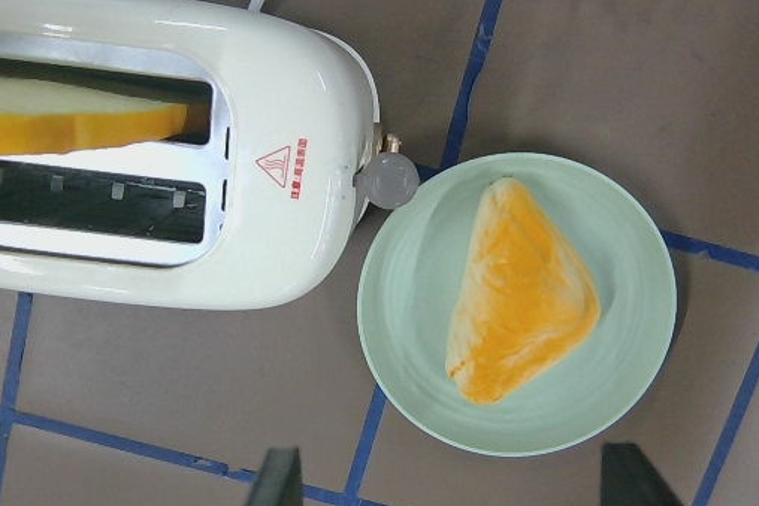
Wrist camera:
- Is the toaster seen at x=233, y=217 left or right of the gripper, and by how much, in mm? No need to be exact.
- 81 millimetres left
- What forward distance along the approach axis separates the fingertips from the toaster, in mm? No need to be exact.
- Approximately 137 millimetres
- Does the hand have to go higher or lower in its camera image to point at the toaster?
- Up
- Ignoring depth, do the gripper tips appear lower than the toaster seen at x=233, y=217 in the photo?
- Yes
